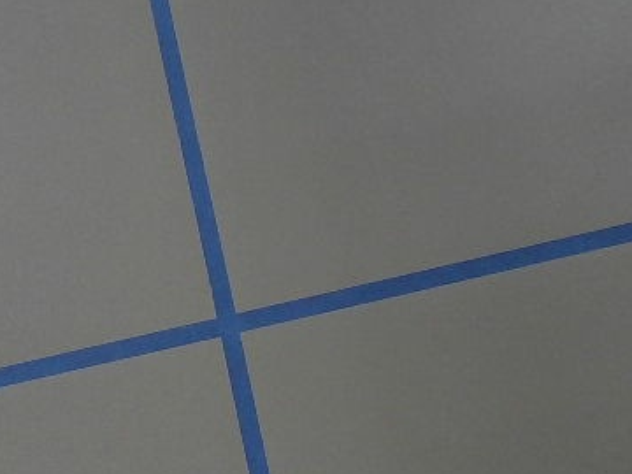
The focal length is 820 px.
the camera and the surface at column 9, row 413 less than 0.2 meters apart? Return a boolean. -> false
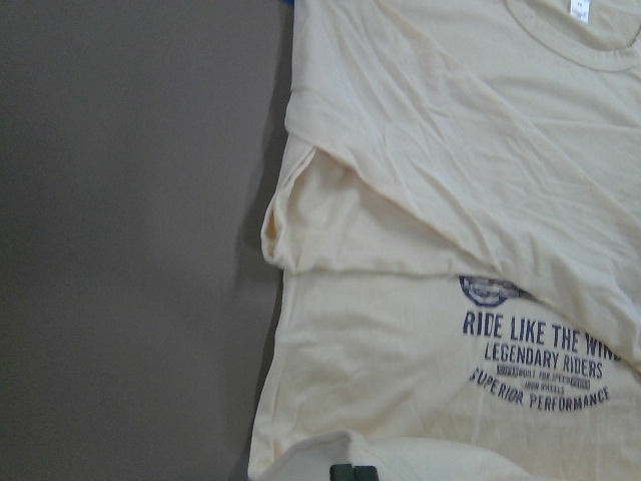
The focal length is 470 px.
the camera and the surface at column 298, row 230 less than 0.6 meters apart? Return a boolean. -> true
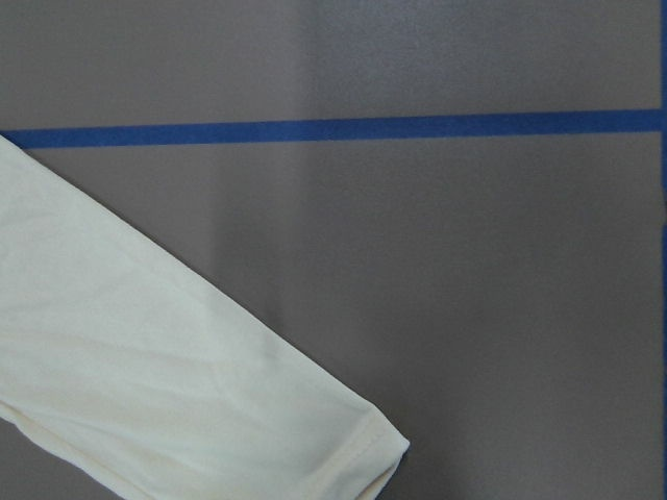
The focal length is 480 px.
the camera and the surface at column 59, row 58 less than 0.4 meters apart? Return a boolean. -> true
